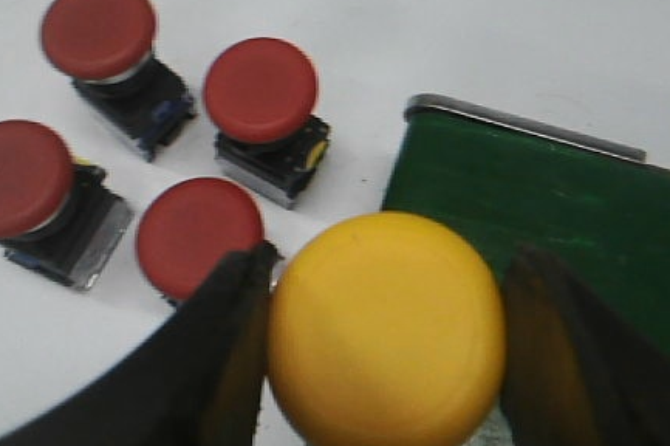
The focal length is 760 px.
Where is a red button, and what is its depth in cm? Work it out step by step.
Location: (10, 177)
Opposite edges: (7, 121), (7, 237)
Apparent size = 237 - 121 = 116 px
Actual size ≈ 3.7 cm
Distance from the camera = focal length * actual size / apparent size = 760 * 3.7 / 116 = 24.2 cm
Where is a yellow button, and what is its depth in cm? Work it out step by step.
Location: (384, 339)
Opposite edges: (270, 342), (503, 342)
Apparent size = 503 - 270 = 233 px
Actual size ≈ 3.6 cm
Distance from the camera = focal length * actual size / apparent size = 760 * 3.6 / 233 = 11.7 cm
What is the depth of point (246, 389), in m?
0.102
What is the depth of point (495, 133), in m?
0.254
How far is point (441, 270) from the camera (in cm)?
12.0
